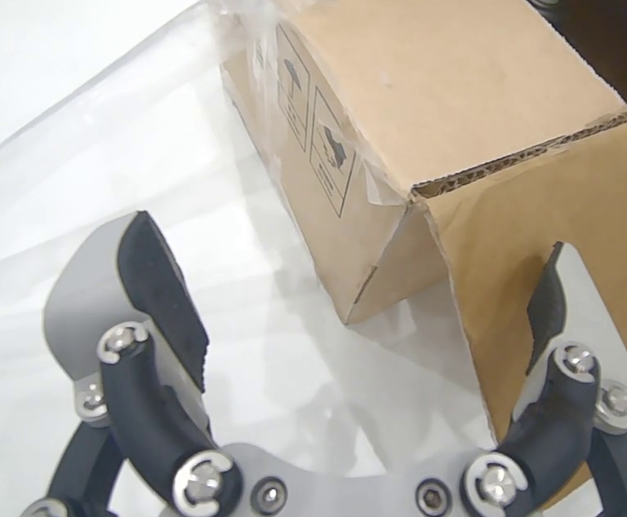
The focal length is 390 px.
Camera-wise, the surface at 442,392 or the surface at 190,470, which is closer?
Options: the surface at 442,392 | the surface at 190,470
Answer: the surface at 190,470
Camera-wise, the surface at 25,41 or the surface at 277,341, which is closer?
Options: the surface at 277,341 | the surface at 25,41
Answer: the surface at 277,341
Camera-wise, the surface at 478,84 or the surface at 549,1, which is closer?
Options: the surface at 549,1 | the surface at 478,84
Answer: the surface at 478,84
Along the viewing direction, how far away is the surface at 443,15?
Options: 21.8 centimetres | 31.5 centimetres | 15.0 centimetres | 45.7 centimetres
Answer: 15.0 centimetres
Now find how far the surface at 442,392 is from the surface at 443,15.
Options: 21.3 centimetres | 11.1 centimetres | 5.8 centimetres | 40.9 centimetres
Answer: 21.3 centimetres
